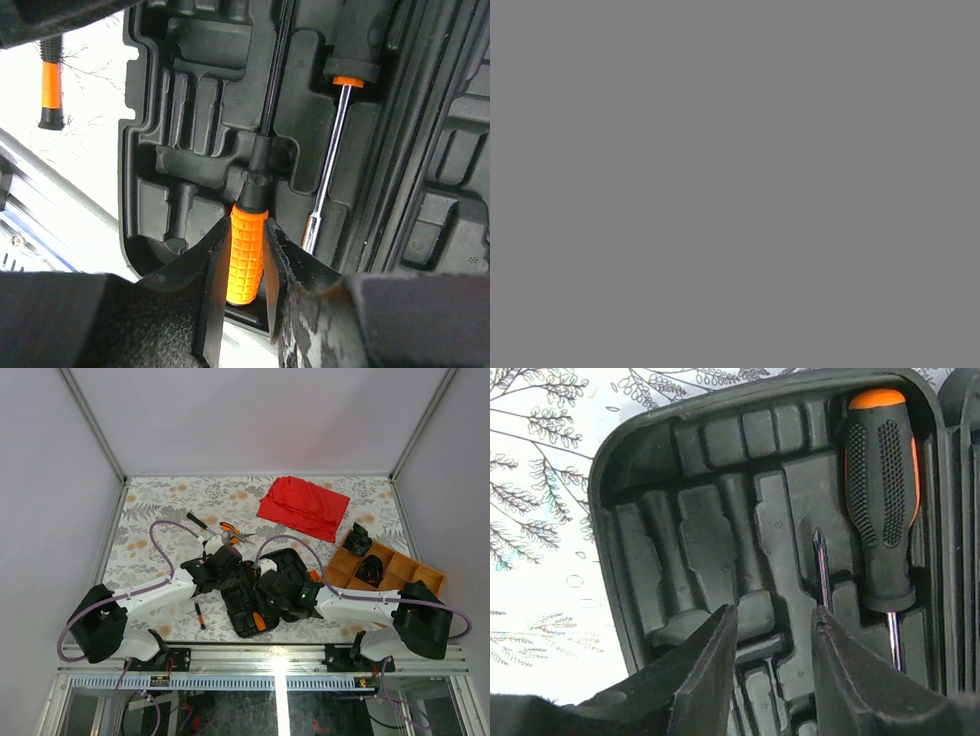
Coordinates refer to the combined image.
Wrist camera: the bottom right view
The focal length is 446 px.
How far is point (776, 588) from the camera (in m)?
0.187
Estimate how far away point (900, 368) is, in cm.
16.8
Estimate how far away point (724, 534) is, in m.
0.172
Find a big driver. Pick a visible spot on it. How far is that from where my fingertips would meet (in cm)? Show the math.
Where the fingertips would meet: at (771, 616), depth ≈ 14.9 cm
Big driver: at (881, 503), depth ≈ 18.0 cm
Forward = object depth − fingertip depth = 18.0 − 14.9 = 3.1 cm
Right of the fingertips ≈ 4.3 cm
Down from the fingertips ≈ -4.2 cm
Straight-line distance = √(forward² + right² + down²) = √(3.1² + 4.3² + (-4.2)²) = 6.8 cm
